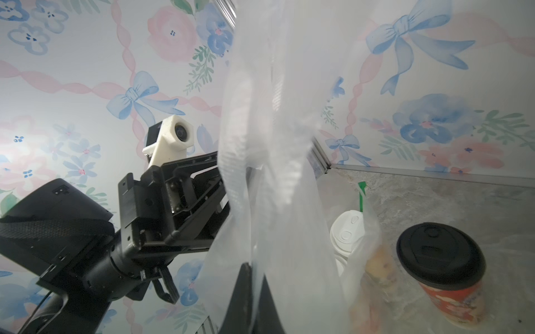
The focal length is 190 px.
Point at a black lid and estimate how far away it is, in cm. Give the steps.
Position in the image: (441, 256)
Edges: (433, 287), (448, 226)
Span in the image = √((448 − 433)² + (287 − 226)²) = 63 px
Physical span ≈ 8.2 cm
Depth = focal length × physical span ÷ span in the image = 190 × 8.2 ÷ 63 = 24.7 cm
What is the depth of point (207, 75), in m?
0.607
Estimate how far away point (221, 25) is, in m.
0.617
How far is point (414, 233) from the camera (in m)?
0.286
